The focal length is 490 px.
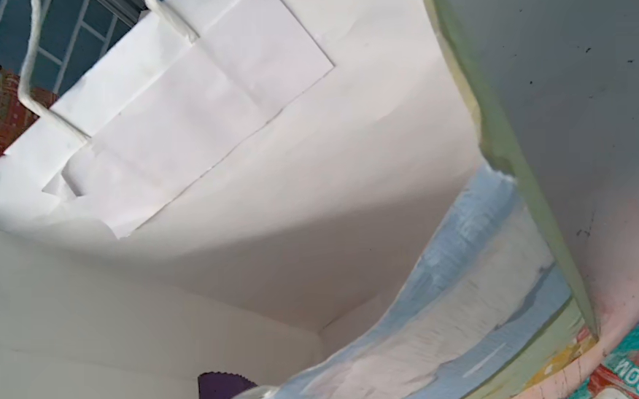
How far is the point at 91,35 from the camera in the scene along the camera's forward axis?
2.594 ft

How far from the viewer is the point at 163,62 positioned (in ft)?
0.67

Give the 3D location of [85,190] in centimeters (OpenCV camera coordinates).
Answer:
(-10.1, -0.1, 23.9)

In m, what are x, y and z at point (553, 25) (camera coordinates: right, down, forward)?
(0.198, -0.133, 0.420)

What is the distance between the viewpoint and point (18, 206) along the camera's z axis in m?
0.24

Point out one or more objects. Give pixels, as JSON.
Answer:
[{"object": "purple packet", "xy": [222, 390]}]

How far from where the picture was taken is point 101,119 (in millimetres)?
219

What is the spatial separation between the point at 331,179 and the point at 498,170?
0.17 metres

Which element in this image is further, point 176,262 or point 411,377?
point 176,262

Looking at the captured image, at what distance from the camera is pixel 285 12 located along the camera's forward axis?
0.19 metres

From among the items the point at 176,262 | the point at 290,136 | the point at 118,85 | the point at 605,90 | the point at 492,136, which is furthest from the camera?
the point at 605,90

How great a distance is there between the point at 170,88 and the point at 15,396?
0.13 m

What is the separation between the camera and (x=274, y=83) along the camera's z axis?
212 millimetres

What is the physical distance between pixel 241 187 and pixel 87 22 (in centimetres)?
63.6

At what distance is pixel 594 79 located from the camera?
1.249ft

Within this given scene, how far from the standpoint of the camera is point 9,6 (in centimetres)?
72.5

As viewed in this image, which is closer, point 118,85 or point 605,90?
point 118,85
